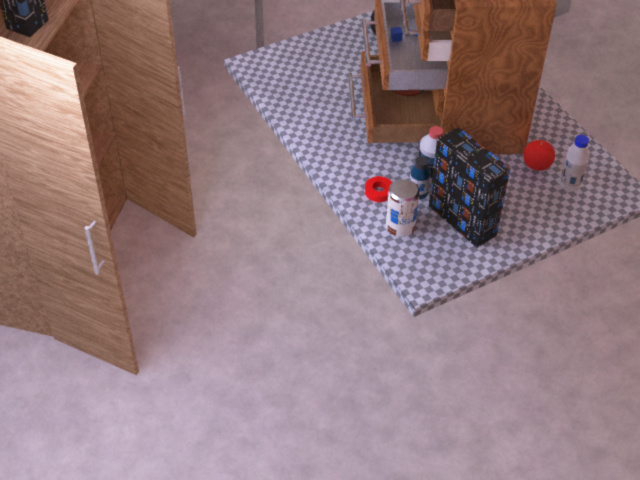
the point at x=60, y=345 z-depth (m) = 3.00
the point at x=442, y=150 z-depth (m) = 2.28
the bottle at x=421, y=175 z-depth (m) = 2.39
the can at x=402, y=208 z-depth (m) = 2.30
